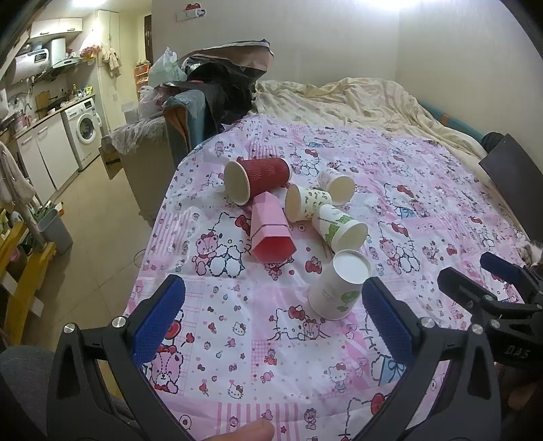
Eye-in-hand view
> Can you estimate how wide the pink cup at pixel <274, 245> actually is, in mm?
Around 59 millimeters
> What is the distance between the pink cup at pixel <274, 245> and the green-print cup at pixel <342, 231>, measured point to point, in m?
Around 0.103 meters
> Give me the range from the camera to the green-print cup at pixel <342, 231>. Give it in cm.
Around 30.0 centimeters
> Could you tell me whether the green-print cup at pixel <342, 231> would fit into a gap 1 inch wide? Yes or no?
No
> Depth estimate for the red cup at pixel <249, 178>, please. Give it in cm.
Around 36.1 centimeters
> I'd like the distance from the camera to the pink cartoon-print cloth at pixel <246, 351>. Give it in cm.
Around 20.9 centimeters
